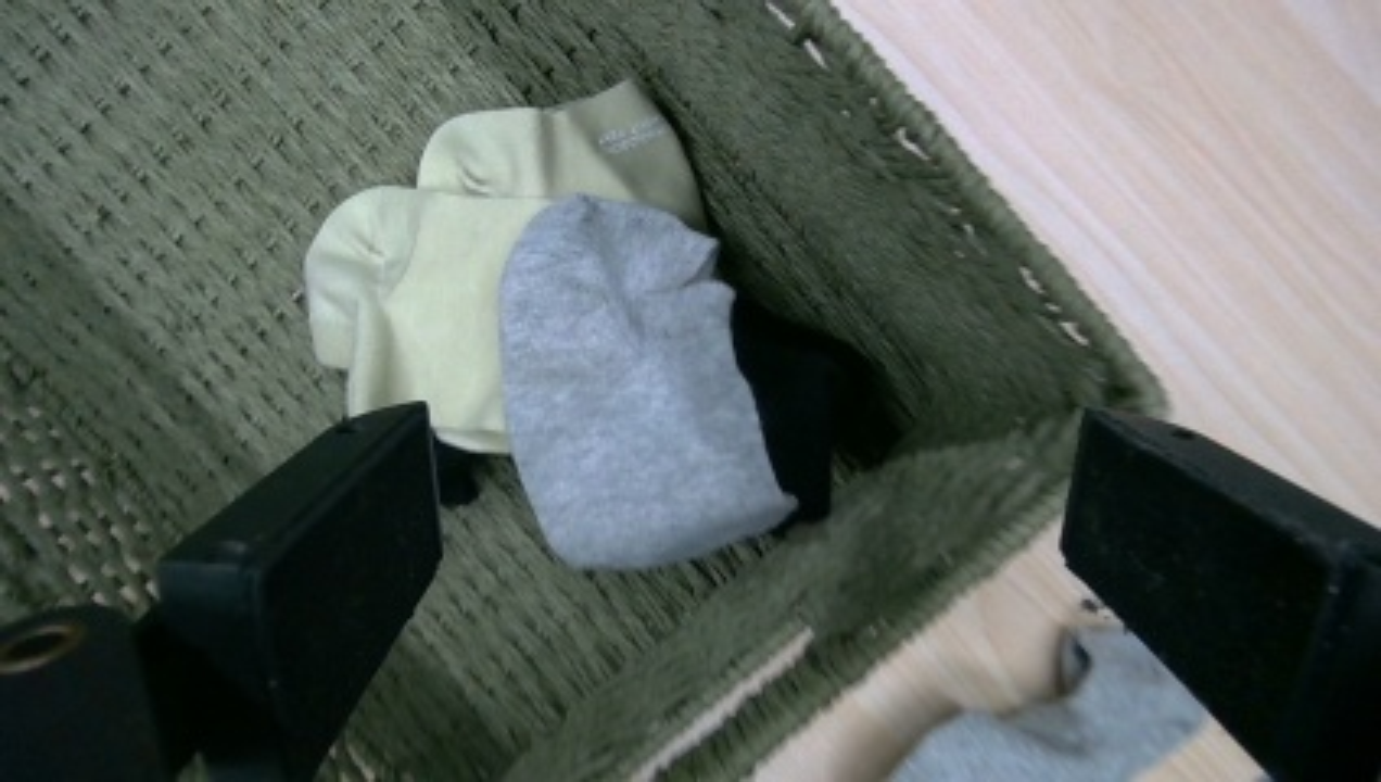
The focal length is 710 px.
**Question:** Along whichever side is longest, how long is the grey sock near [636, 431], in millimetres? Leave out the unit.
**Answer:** 112

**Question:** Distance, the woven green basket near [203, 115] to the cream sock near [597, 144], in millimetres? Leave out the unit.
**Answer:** 152

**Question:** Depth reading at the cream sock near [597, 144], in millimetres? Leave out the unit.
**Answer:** 244

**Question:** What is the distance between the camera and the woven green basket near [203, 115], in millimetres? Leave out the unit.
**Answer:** 262

